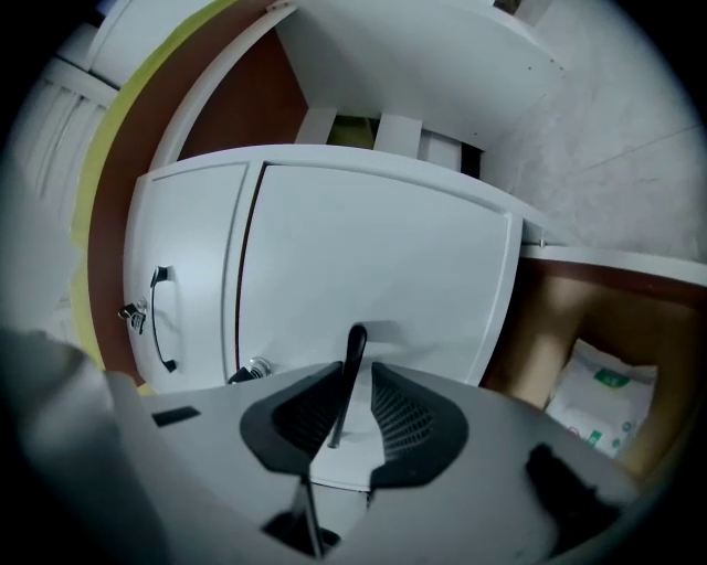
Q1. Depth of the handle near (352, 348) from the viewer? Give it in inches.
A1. 4.3 in

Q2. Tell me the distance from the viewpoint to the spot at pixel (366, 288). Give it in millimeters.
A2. 100 mm

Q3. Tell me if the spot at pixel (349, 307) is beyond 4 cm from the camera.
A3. Yes

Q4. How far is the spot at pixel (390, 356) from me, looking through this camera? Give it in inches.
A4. 4.1 in

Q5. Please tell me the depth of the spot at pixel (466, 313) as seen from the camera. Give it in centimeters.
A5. 9.8 cm

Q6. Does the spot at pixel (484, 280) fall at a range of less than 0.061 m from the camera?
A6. No

